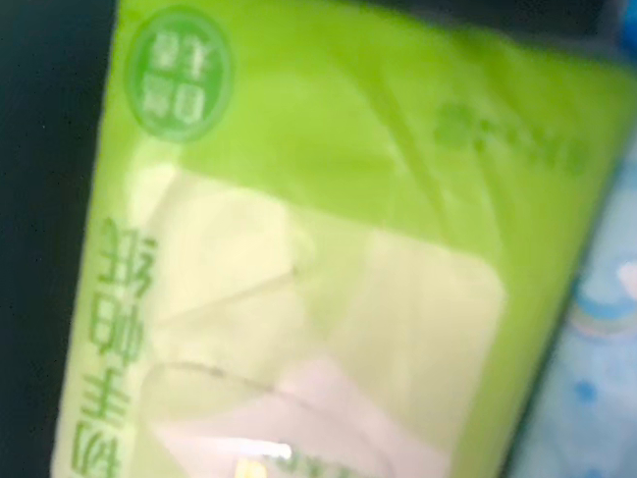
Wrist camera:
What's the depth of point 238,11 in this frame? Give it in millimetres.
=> 63
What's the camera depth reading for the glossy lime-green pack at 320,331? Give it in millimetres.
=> 65
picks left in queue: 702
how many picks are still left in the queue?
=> 702 picks
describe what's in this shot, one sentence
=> A blurry close-up of a shiny green package with mirrored Chinese-style characters, next to a light blue patterned item on a dark background.
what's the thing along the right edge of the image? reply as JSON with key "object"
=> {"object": "light blue patterned item, partly out of view"}
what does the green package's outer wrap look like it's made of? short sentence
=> It looks like thin, glossy plastic film.
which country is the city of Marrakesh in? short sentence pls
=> Marrakesh is in Morocco.
